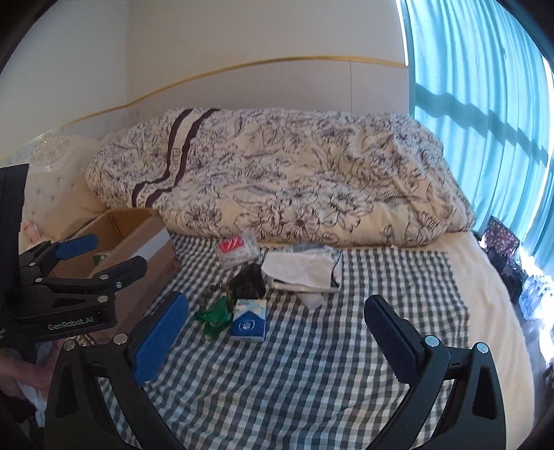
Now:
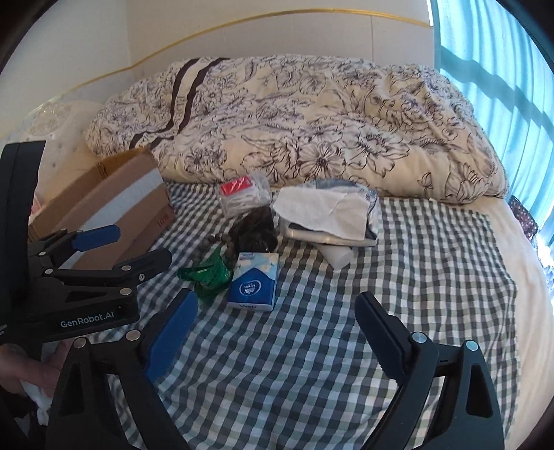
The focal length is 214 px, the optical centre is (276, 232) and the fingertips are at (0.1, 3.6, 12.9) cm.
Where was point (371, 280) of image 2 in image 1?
[337, 316]
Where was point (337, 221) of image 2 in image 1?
[309, 276]
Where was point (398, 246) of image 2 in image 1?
[360, 289]
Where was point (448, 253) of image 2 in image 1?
[403, 291]
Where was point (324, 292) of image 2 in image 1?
[301, 326]
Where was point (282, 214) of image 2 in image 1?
[267, 273]
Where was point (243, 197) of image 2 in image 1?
[237, 253]
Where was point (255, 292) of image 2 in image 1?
[251, 328]
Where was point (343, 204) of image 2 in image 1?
[314, 263]
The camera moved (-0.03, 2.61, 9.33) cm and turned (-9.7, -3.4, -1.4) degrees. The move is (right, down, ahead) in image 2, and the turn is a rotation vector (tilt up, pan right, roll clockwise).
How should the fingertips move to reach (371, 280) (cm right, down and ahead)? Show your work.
Same point in image 1: (337, 316)
Lens distortion: too large to triangulate
Estimated depth ≈ 23.6 cm
Right of the camera ≈ 11.4 cm
Down from the camera ≈ 5.8 cm
From the fingertips = (right, down, depth) - fingertips = (11.4, 5.8, 23.6) - (0.1, 3.6, 12.9) = (11.3, 2.2, 10.7) cm
Between the fingers? no
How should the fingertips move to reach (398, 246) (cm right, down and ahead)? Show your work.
Same point in image 1: (360, 289)
Lens distortion: too large to triangulate
Estimated depth ≈ 26.0 cm
Right of the camera ≈ 16.7 cm
Down from the camera ≈ 1.9 cm
From the fingertips = (right, down, depth) - fingertips = (16.7, 1.9, 26.0) - (0.1, 3.6, 12.9) = (16.6, -1.7, 13.1) cm
Between the fingers? no
